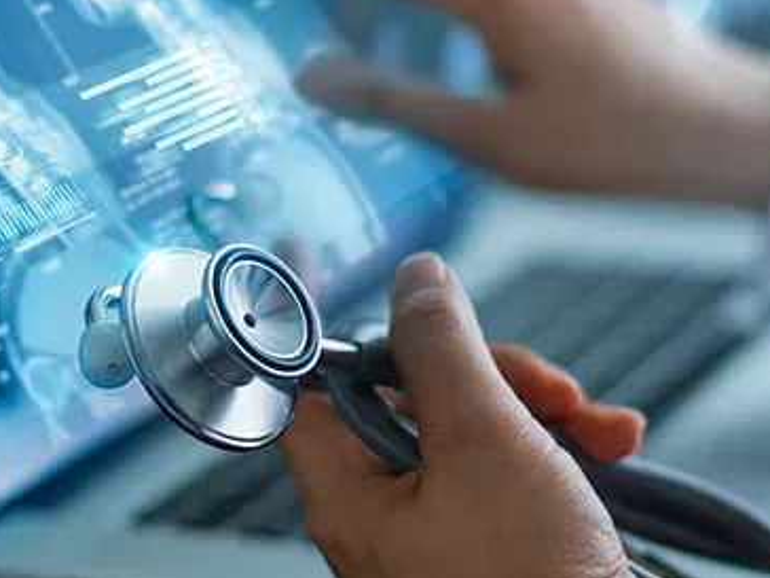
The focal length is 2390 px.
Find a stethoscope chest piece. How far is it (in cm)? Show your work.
Location: (221, 341)
Edge pixels: (153, 255), (286, 426)
Size in pixels = sqrt((286 - 153)**2 + (426 - 255)**2) = 217 px
Real size ~ 4.3 cm
Depth = focal length * real size / size in pixels = 2390 * 4.3 / 217 = 47.4 cm
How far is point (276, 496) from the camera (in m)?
0.588
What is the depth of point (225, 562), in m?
0.554
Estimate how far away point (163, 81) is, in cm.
54.6
